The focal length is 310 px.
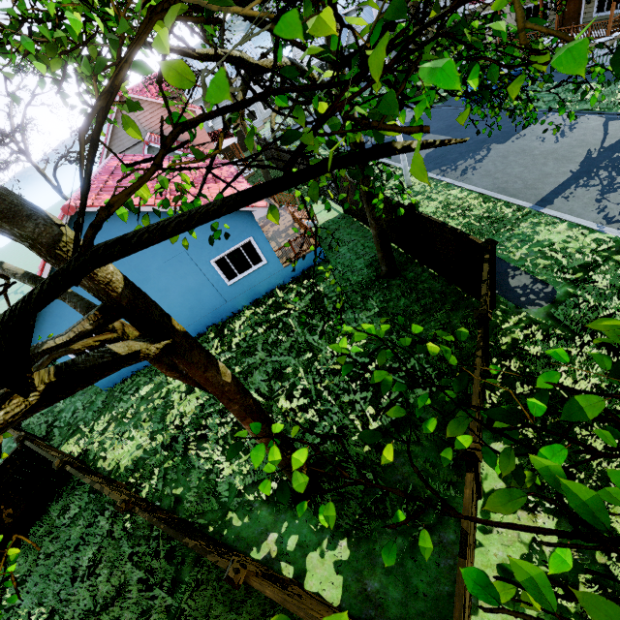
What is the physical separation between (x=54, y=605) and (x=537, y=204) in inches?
797

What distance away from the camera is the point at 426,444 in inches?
308

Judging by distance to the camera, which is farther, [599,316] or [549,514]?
[599,316]

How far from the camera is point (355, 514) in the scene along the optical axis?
7219 mm

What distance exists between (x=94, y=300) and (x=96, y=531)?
25.4ft

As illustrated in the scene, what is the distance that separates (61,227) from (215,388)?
279 cm

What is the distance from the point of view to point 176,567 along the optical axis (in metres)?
7.90

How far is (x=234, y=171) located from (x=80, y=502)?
52.1 ft

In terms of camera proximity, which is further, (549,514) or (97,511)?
(97,511)

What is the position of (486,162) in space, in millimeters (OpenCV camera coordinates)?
(8813, -7364, 15453)

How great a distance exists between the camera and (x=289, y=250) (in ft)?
45.6

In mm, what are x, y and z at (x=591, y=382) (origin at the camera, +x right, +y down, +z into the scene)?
(6539, 1677, 7203)

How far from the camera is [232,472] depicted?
9.16 meters

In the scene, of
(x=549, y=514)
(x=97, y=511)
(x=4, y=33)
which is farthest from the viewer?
(x=97, y=511)

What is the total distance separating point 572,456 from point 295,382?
728 cm

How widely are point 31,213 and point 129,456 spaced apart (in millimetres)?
11016

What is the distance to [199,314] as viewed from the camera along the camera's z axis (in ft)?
45.7

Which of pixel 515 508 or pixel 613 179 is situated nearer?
pixel 515 508

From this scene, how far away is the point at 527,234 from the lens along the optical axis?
11.1m

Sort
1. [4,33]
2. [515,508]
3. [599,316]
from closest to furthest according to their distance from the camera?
1. [515,508]
2. [4,33]
3. [599,316]

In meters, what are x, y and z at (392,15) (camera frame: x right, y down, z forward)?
(0.22, -0.79, 0.84)

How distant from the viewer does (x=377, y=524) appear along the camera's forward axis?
23.0 ft

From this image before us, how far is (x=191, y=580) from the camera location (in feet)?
24.7
